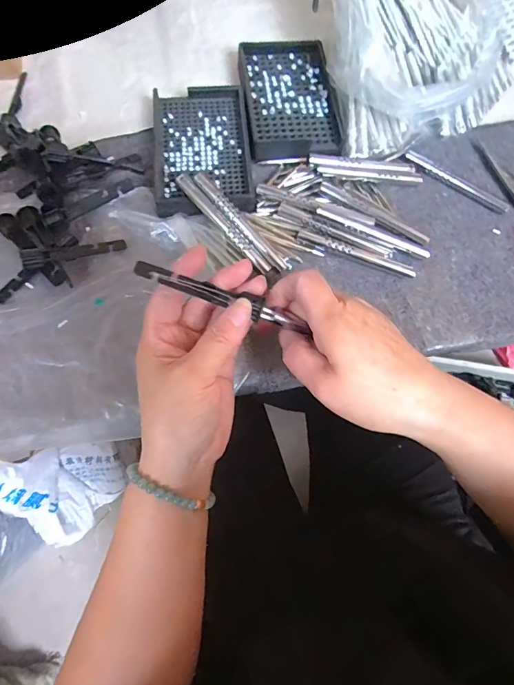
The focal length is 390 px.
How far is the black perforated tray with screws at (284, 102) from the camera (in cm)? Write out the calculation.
Opposite edges: (290, 41), (290, 159)
Physical size ≈ 12.0 cm
Size in the image = 159 − 41 = 118 px
Depth = focal length × physical size / size in the image = 390 × 12.0 / 118 = 39.7 cm
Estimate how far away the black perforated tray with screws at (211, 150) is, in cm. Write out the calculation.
Opposite edges: (193, 88), (193, 215)
Physical size ≈ 12.1 cm
Size in the image = 215 − 88 = 127 px
Depth = focal length × physical size / size in the image = 390 × 12.1 / 127 = 37.2 cm
